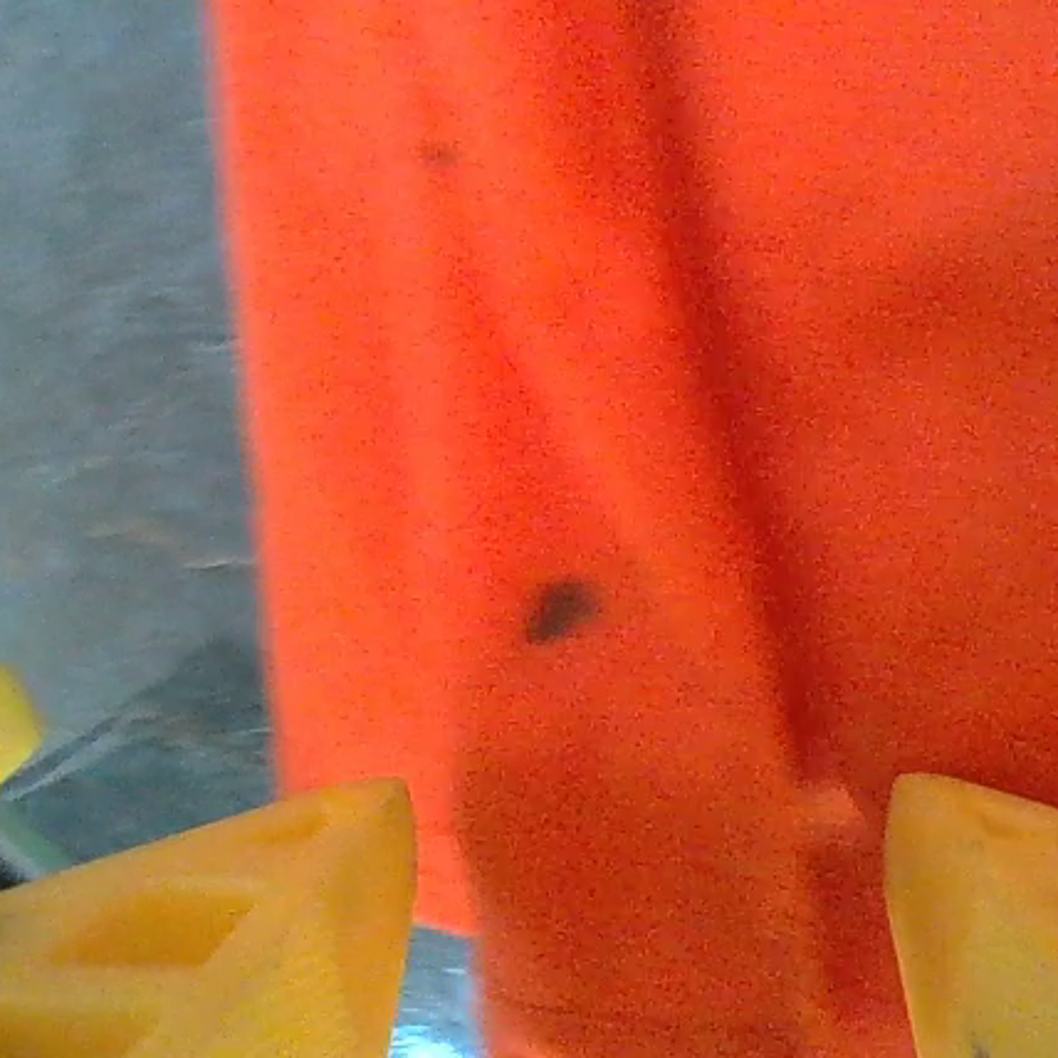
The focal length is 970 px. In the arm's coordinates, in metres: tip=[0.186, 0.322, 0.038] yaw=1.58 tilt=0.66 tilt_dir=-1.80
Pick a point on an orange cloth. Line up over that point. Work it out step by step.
Orange cloth: pixel (836, 317)
Going straight down, the gripper lands at: (742, 738)
Error right in the image ~ 0.006 m
Error up in the image ~ 0.047 m
Image right, in the arm's axes = (cos(yaw), sin(yaw)) = (cos(1.58), sin(1.58)) = (-0.009, 1.000)
Image up, in the arm's axes = (-sin(yaw), cos(yaw)) = (-1.000, -0.009)
Move = error right * image right + error up * image up = 0.006 * (-0.009, 1.000) + 0.047 * (-1.000, -0.009) = (-0.047, 0.006) m
Target = tip + move = (0.186, 0.322) + (-0.047, 0.006) = (0.139, 0.328) m
Distance to move = sqrt((-0.047)**2 + 0.006**2) = 0.047 m
Lined up to begin with (within 0.02 m)? 0.047 >= 0.02, so no
